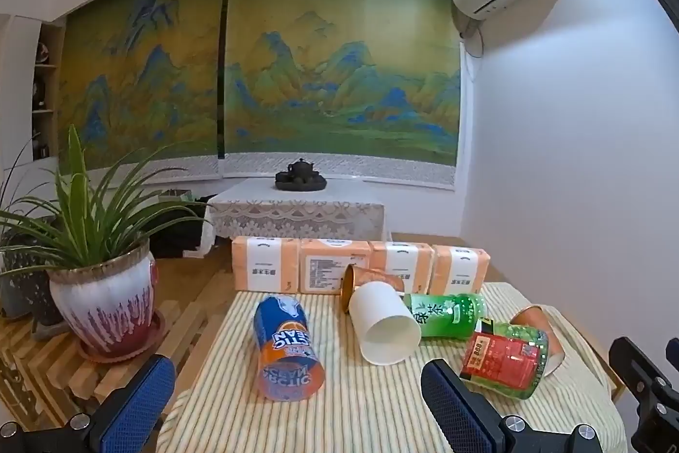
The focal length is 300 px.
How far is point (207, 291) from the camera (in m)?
1.14
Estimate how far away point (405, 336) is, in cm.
33.5
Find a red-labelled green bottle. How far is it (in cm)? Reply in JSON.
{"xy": [508, 361], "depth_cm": 24.9}
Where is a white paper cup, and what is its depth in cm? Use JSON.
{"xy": [385, 325], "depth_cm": 32.5}
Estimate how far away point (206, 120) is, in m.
1.65
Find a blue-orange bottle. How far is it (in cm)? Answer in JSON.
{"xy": [288, 351], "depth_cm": 27.4}
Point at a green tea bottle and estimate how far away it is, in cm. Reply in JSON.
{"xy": [445, 315], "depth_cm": 36.0}
